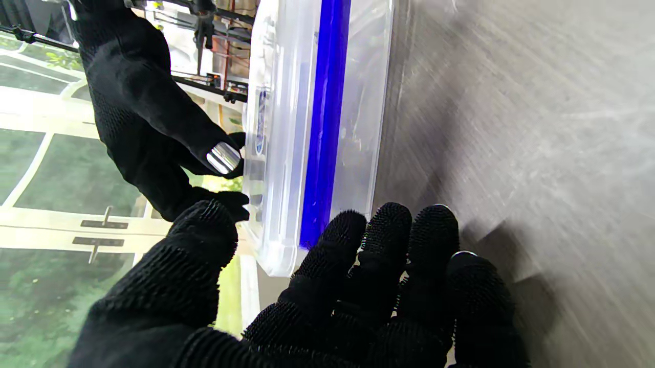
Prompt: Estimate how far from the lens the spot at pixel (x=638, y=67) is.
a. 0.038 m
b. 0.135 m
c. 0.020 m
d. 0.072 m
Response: d. 0.072 m

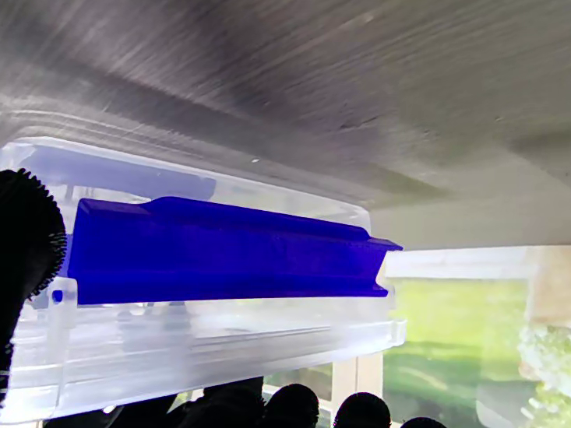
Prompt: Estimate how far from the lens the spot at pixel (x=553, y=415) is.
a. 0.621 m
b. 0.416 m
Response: b. 0.416 m

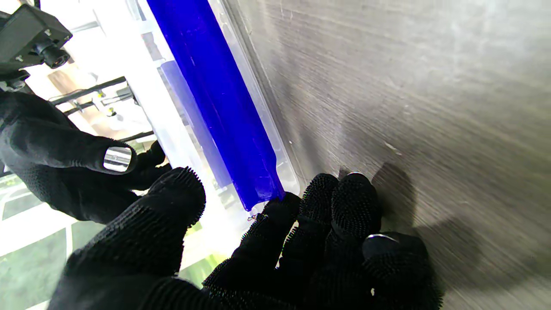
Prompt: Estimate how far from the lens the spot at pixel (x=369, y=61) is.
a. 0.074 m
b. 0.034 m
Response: a. 0.074 m

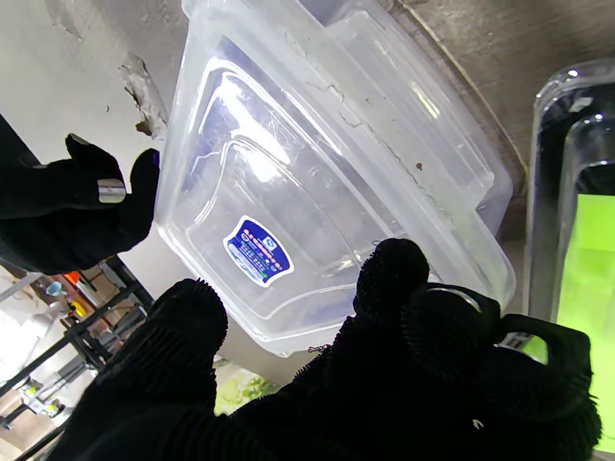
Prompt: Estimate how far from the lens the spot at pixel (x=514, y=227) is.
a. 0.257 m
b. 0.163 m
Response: b. 0.163 m

